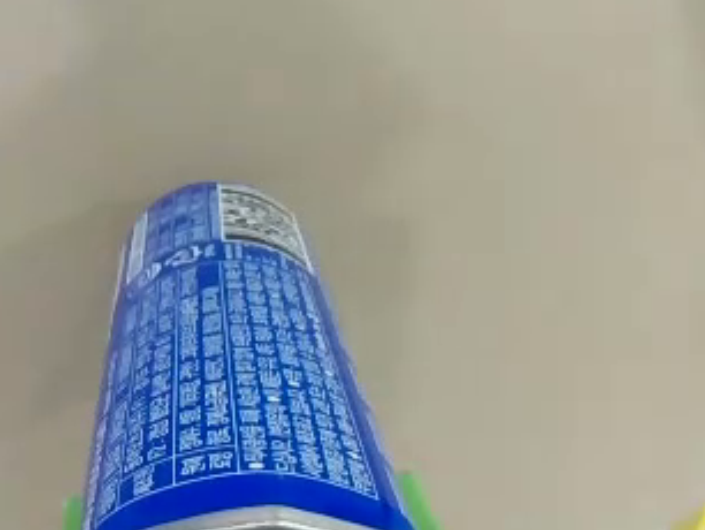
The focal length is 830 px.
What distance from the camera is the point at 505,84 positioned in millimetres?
254

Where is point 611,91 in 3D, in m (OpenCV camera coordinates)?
(0.088, -0.058, 0.267)

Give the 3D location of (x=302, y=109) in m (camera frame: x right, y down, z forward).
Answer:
(-0.014, -0.045, 0.237)

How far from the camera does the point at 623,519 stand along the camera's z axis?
1.076 ft

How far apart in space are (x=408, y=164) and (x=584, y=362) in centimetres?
10.3

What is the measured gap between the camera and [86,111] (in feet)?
0.717

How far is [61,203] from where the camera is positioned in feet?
0.733

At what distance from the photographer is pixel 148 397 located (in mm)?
127

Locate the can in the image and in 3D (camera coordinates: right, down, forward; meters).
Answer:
[243, 418], at (-0.015, 0.022, 0.117)

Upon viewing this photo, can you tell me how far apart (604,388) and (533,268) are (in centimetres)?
6.1

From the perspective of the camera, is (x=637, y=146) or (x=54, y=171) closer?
(x=54, y=171)

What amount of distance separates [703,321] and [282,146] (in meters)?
0.182

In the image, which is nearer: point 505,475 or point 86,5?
point 86,5

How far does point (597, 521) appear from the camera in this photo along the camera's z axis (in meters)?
0.324

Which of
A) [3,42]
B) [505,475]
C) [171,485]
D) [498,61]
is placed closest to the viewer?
[171,485]

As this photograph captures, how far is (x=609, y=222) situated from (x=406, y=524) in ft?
0.641

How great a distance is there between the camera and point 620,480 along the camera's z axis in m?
0.321

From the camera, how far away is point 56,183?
0.221 metres
